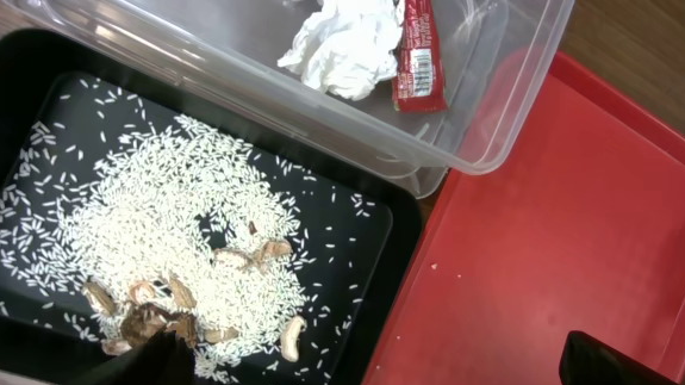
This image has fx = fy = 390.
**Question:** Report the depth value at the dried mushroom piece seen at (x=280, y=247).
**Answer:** 282 mm.

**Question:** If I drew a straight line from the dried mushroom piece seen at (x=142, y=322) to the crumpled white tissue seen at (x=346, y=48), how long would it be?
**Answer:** 228 mm.

